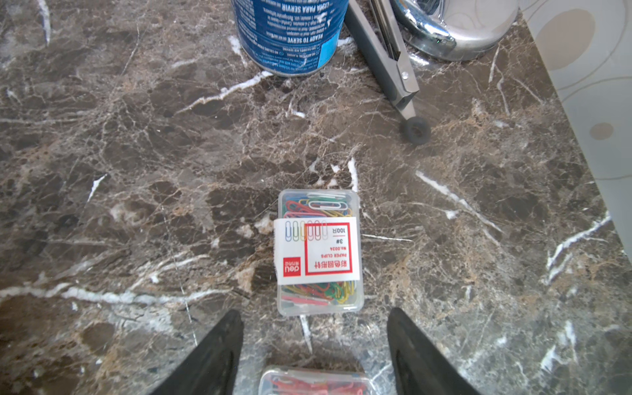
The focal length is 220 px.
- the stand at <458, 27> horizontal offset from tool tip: 123 millimetres right
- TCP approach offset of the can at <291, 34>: 107 millimetres
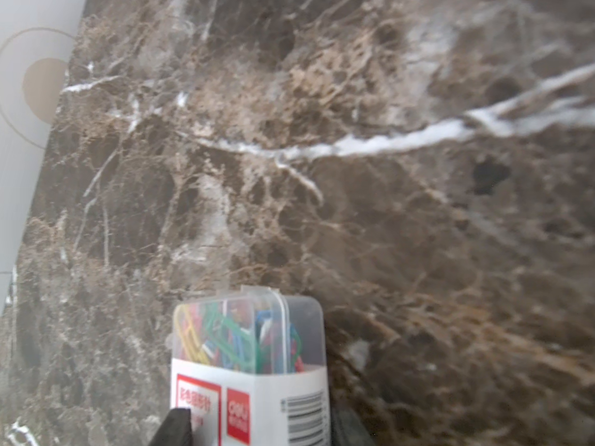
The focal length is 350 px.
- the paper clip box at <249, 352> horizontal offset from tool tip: 2 millimetres left
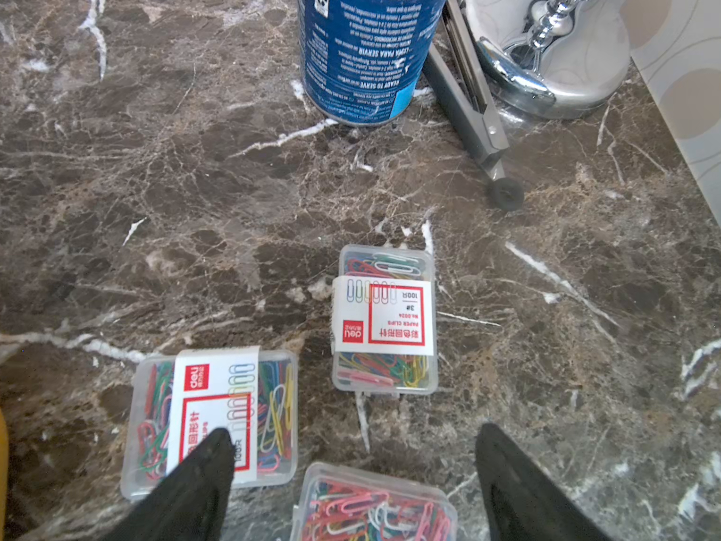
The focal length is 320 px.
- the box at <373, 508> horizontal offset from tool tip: 7 millimetres right
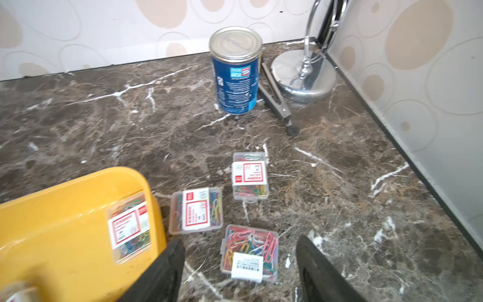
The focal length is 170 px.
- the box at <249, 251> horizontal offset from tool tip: 9 millimetres right
